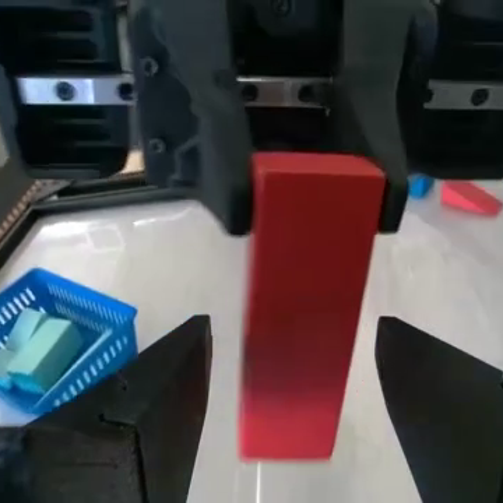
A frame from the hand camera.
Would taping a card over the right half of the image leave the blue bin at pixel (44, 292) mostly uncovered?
yes
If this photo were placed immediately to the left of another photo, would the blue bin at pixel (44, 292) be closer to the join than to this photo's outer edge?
no
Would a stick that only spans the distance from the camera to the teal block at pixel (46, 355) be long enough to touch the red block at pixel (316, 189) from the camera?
yes
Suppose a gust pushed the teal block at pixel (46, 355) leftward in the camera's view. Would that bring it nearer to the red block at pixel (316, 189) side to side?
no
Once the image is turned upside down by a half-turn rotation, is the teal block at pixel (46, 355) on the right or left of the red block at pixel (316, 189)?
right
